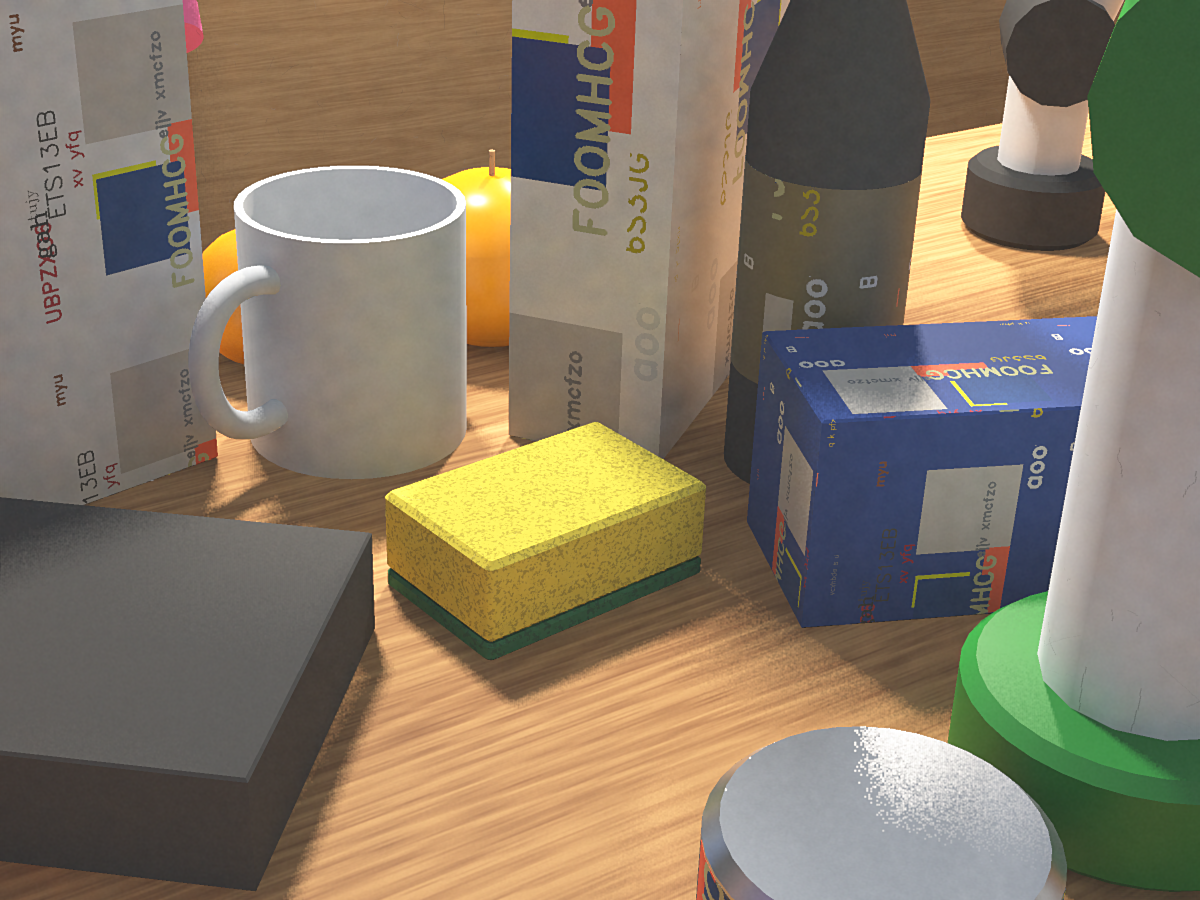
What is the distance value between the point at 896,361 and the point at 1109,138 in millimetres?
185

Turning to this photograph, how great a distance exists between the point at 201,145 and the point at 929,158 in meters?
0.437

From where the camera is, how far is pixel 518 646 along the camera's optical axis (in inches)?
20.73

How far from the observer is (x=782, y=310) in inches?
23.25

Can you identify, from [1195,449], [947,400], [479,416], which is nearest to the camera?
[1195,449]

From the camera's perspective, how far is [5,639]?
1.518 feet

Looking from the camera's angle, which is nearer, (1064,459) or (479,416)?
(1064,459)

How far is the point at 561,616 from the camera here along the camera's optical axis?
1.756 ft

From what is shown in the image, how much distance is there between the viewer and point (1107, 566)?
16.90 inches

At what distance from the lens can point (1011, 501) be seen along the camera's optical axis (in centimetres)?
53.5

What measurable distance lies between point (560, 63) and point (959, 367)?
167mm

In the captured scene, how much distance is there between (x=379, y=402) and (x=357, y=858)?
206mm

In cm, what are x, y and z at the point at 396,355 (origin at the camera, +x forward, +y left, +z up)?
(60.4, 7.1, 3.3)

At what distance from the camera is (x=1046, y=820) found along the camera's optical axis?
0.413 metres

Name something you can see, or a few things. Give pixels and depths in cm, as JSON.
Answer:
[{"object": "mug", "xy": [343, 322], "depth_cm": 59.3}, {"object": "sponge", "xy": [543, 537], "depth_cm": 52.1}]

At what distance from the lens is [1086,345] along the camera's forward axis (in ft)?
1.856

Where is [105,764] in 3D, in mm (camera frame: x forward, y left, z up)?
(418, 119, -76)

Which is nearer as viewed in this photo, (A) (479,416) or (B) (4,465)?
(B) (4,465)
